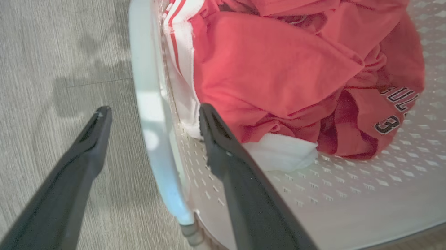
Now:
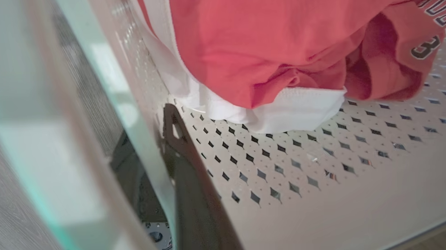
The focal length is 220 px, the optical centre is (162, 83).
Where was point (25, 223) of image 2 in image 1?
out of view
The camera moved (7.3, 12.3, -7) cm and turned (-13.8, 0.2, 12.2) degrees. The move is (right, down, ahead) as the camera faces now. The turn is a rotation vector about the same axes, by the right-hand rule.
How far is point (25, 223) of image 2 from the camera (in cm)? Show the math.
Same point in image 1: out of view, so can't triangulate
Estimated depth ≈ 49.4 cm
